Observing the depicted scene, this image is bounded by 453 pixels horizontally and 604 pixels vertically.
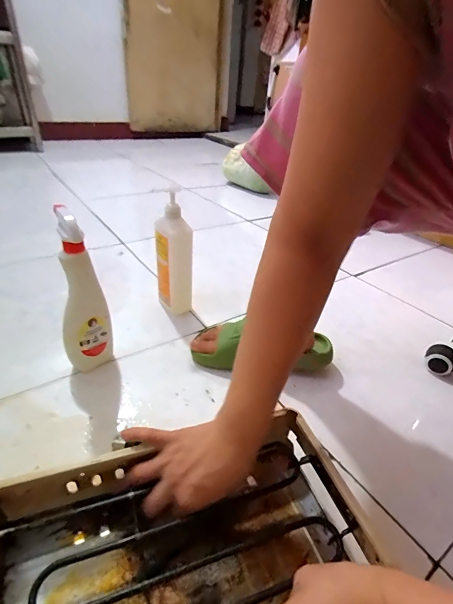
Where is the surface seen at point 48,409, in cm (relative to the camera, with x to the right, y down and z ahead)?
(-27.0, 16.3, 49.8)

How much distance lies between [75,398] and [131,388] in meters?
0.084

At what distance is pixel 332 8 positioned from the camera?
0.693 feet

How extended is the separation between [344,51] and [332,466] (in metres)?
0.377

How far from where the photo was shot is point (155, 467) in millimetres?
338

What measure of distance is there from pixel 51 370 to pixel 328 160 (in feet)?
1.911

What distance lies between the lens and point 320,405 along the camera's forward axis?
549 mm

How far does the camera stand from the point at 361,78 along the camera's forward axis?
0.233 meters

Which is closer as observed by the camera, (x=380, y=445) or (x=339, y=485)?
(x=339, y=485)

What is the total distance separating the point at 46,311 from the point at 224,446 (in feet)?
1.736

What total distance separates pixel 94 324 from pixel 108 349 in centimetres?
6.6

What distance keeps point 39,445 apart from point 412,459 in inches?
21.26

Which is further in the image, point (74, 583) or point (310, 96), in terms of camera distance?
point (74, 583)

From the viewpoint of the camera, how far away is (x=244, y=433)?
321mm

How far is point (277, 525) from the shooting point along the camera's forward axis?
1.211 ft

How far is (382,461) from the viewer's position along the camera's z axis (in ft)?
1.604

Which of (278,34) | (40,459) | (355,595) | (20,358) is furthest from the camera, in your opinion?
(278,34)

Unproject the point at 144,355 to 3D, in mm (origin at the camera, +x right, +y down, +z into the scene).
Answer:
(-150, 99, 607)

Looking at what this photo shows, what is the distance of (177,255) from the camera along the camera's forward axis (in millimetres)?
635

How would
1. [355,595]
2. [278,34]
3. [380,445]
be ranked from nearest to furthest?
[355,595] → [380,445] → [278,34]

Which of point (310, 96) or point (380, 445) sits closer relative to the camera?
point (310, 96)

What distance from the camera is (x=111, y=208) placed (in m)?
1.434

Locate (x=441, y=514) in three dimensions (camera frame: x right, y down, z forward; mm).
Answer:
(275, 272, 420)
